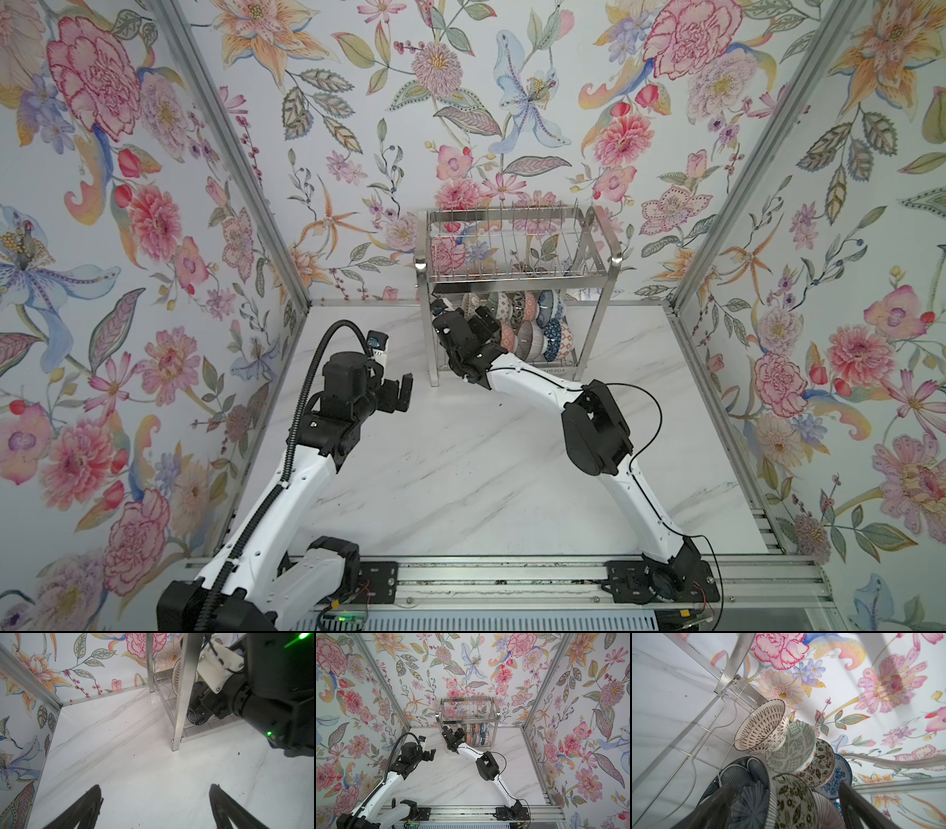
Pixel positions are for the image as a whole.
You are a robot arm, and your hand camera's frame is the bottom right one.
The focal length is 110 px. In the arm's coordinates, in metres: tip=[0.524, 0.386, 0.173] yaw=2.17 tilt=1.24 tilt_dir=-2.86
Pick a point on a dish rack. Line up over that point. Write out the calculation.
Dish rack: at (739, 657)
Where the gripper would land: (770, 791)
Gap right in the picture ≈ -0.071 m
Gap up in the picture ≈ 0.184 m
Picture right, in the arm's axes = (cos(yaw), sin(yaw)) = (cos(2.17), sin(2.17)) = (-0.564, 0.826)
Picture up, in the arm's axes = (-sin(yaw), cos(yaw)) = (-0.826, -0.564)
Move = gap right × picture right + gap up × picture up = -0.071 × (-0.564, 0.826) + 0.184 × (-0.826, -0.564) = (-0.112, -0.162) m
Goal = tip + move = (0.524, 0.386) + (-0.112, -0.162) = (0.412, 0.224) m
Distance to move = √((-0.112)² + (-0.162)²) = 0.197 m
Lined up before moving (within 0.02 m)? 0.197 ≥ 0.02, so no
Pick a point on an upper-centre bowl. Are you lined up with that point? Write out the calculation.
Upper-centre bowl: at (761, 729)
Where the gripper would land: (770, 791)
Gap right in the picture ≈ 0.029 m, ignoring height (the point only appears left of the landing spot because of the viewpoint)
Gap up in the picture ≈ 0.127 m
Picture right, in the arm's axes = (cos(yaw), sin(yaw)) = (cos(2.17), sin(2.17)) = (-0.564, 0.826)
Picture up, in the arm's axes = (-sin(yaw), cos(yaw)) = (-0.826, -0.564)
Move = gap right × picture right + gap up × picture up = 0.029 × (-0.564, 0.826) + 0.127 × (-0.826, -0.564) = (-0.121, -0.048) m
Goal = tip + move = (0.524, 0.386) + (-0.121, -0.048) = (0.403, 0.338) m
Distance to move = √((-0.121)² + (-0.048)²) = 0.130 m
Lined up (within 0.02 m)? 0.130 ≥ 0.02, so no
